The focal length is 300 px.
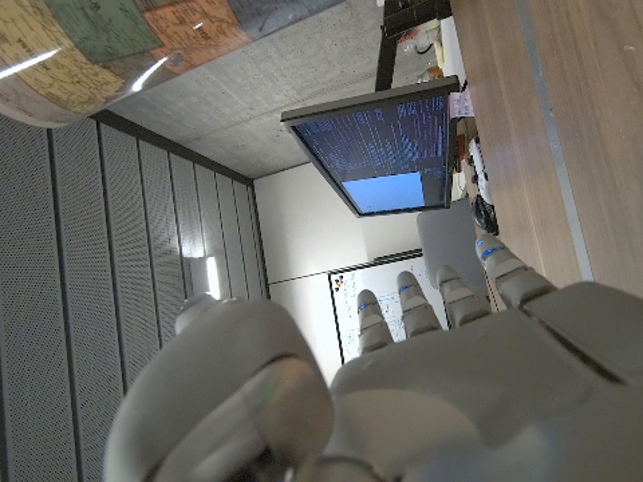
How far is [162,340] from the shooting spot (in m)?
1.58

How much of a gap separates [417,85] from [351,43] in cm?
108.3

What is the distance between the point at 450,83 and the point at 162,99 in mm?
1584

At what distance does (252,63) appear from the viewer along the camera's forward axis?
1525 mm

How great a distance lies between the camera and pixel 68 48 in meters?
0.25

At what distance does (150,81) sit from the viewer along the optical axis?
276 millimetres

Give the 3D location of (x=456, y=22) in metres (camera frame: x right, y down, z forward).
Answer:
(0.246, -0.364, 0.530)

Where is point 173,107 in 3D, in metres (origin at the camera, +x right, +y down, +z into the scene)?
(-0.782, -0.653, 1.736)

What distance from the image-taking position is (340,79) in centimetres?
168.5

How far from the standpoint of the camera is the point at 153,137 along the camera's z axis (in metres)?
1.85

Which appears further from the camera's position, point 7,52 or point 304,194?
point 304,194

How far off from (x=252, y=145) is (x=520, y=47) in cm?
205.1

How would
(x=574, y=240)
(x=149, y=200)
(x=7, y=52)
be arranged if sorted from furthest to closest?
(x=149, y=200), (x=7, y=52), (x=574, y=240)

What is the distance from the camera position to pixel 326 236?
240.6cm

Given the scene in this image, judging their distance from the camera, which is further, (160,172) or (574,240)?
(160,172)

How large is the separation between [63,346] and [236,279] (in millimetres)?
1032

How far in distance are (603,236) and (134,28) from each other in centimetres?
35.8

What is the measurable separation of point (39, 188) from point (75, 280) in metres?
0.35

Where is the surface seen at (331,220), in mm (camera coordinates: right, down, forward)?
(93, -148, 2406)

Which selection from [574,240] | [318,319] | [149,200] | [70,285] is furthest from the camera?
[318,319]

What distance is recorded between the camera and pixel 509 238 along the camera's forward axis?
0.42 metres

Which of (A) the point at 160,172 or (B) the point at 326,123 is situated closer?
(B) the point at 326,123

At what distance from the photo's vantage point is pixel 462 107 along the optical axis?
1.924 feet
